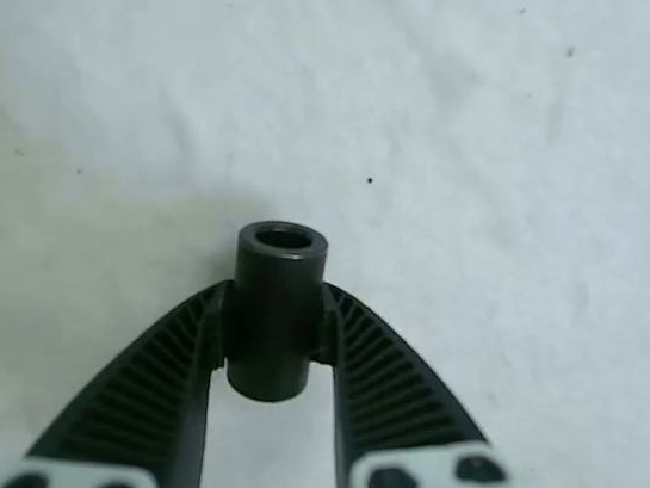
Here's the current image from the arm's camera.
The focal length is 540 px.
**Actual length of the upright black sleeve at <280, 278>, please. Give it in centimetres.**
4.1 centimetres.

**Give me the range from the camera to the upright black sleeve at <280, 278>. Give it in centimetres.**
11.1 centimetres.

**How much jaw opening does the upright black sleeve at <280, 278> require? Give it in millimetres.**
20 millimetres.

